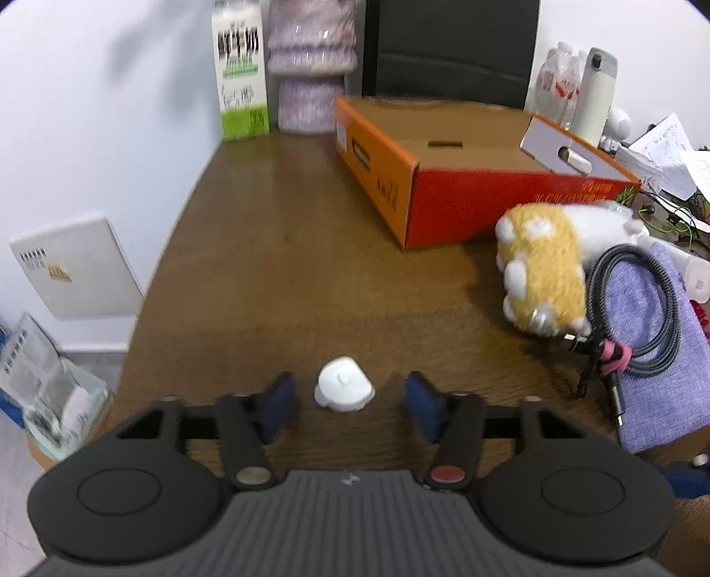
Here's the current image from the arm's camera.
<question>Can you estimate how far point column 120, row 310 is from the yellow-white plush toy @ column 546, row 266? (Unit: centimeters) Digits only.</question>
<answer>100.1</answer>
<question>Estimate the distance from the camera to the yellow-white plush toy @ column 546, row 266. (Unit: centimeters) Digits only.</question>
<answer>16.7</answer>
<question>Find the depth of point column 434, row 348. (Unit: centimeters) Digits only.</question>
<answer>18.8</answer>
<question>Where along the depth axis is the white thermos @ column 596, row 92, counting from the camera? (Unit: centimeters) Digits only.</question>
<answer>37.1</answer>
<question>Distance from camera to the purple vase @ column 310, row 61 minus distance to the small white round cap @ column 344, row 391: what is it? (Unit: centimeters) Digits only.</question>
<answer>20.2</answer>
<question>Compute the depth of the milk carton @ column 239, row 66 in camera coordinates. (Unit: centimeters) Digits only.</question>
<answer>36.6</answer>
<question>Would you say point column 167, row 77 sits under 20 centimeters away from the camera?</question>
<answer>no</answer>
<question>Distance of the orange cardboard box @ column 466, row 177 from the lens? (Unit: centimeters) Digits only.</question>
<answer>21.0</answer>
